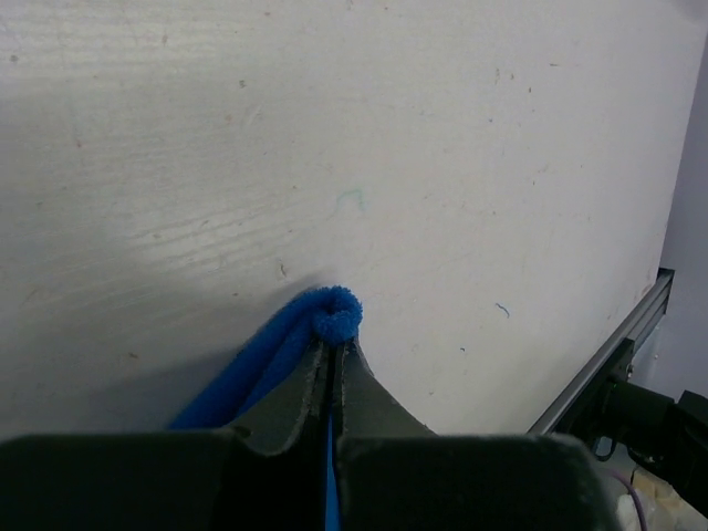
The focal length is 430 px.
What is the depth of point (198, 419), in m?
0.129
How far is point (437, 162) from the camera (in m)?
0.187
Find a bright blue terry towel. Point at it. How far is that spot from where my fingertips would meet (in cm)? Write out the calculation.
Where the fingertips would meet: pixel (337, 340), depth ~ 14.8 cm
Bright blue terry towel: pixel (325, 314), depth ~ 14.8 cm
Ahead = object depth - fingertip depth = 14.8 - 14.8 = 0.0 cm
Right of the fingertips ~ -0.4 cm
Down from the fingertips ~ -0.9 cm
Straight-line distance = sqrt(ahead**2 + right**2 + down**2) = sqrt(0.0**2 + (-0.4)**2 + (-0.9)**2) = 1.0 cm
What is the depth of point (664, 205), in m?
0.521
